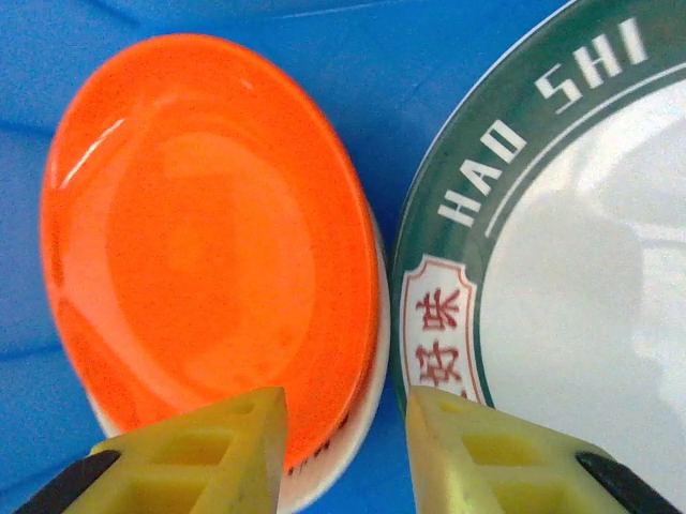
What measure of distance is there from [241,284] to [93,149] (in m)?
0.08

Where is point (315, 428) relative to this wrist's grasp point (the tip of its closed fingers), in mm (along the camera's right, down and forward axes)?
(-9, 19, 34)

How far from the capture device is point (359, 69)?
15.5 cm

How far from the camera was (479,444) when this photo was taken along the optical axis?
0.07 metres

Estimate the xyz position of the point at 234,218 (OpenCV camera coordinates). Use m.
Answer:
(-0.039, -0.014, 0.154)

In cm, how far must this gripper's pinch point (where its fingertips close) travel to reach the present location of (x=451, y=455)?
3.5

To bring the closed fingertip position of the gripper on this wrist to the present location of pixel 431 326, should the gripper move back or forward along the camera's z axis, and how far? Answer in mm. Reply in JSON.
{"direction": "forward", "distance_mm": 29}

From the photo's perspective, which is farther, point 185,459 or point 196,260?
point 196,260

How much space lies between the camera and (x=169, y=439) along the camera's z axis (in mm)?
69

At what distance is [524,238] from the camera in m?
0.12

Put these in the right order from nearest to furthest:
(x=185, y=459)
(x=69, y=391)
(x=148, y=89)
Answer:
1. (x=185, y=459)
2. (x=148, y=89)
3. (x=69, y=391)

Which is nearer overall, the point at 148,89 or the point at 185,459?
the point at 185,459

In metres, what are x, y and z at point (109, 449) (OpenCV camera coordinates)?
(-0.035, 0.030, 0.064)

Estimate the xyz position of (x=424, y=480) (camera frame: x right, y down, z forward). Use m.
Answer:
(0.015, 0.040, 0.075)

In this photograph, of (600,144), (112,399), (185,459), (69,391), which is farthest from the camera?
(69,391)

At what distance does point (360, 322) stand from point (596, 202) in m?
0.07

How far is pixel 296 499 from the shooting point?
5.12 inches

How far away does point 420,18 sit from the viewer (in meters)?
0.14

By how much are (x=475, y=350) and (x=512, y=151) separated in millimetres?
57

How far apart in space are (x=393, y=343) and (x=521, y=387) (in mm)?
37

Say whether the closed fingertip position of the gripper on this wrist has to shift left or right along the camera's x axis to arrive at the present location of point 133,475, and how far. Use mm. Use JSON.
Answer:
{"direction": "left", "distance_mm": 30}

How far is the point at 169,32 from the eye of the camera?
19.9 centimetres

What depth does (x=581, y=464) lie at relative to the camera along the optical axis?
0.197 ft

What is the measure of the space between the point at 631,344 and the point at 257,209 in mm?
118

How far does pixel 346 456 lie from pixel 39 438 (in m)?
0.16

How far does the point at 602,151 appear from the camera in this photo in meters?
0.11

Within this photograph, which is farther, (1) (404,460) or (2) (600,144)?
(1) (404,460)
